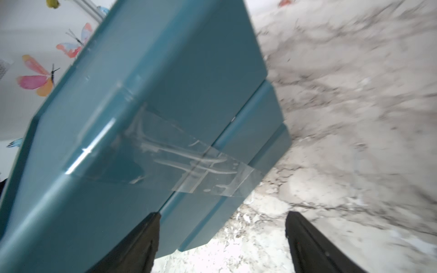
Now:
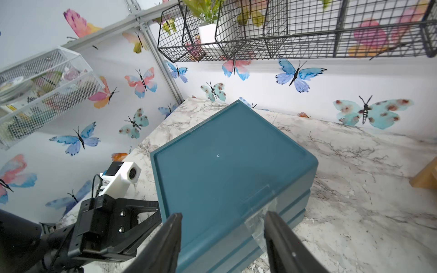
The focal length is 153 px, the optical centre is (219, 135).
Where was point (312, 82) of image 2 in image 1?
out of view
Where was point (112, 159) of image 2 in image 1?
hidden
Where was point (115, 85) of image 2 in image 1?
[49, 61]
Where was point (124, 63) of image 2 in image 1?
[46, 28]
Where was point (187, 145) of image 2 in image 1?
[69, 85]
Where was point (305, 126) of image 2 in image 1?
[289, 16]
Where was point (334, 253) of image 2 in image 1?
[341, 173]
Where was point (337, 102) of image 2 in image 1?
out of view
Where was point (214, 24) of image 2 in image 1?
out of view
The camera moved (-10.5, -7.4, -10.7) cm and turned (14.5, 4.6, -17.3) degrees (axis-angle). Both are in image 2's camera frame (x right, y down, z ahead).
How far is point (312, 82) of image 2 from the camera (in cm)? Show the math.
Match in image 1: out of view, so can't triangulate
Depth ≈ 46.1 cm
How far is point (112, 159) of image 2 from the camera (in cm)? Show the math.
Match in image 1: hidden, so can't triangulate
Depth ≈ 71.2 cm
